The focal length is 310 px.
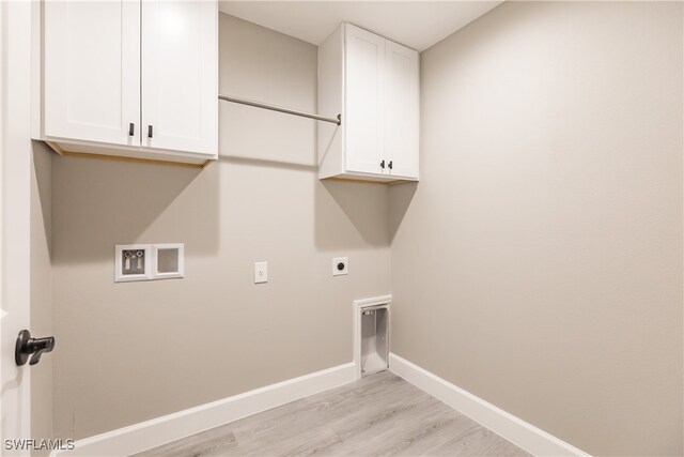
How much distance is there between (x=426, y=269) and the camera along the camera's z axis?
2287 mm

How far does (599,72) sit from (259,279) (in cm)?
209

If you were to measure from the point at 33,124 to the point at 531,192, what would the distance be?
7.50ft

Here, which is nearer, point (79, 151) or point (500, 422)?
point (79, 151)

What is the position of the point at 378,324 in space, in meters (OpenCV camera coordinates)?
(0.31, 0.82, 2.68)

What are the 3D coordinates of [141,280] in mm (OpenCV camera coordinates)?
(-1073, 280, 1678)

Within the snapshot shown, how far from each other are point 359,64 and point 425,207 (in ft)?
3.48

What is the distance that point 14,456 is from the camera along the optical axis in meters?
0.73

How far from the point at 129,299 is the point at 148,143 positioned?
824 mm

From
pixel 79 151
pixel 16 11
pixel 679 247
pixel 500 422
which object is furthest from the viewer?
pixel 500 422

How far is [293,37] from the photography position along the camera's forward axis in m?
2.16

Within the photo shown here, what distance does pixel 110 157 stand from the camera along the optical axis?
1.59 m

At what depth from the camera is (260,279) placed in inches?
79.6

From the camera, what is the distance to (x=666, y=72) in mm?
1250

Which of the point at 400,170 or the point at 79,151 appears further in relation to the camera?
the point at 400,170

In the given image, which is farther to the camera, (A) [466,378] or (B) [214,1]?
(A) [466,378]

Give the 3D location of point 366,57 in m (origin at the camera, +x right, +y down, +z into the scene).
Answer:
(0.16, -1.12, 2.05)

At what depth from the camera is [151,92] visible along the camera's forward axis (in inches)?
55.9

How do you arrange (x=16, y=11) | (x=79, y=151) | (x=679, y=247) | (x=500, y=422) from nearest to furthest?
(x=16, y=11) → (x=679, y=247) → (x=79, y=151) → (x=500, y=422)

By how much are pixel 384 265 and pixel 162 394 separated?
1695mm

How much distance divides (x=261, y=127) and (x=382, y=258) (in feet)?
4.42

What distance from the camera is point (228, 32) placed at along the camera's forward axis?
1.92m

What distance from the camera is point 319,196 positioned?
2.24m
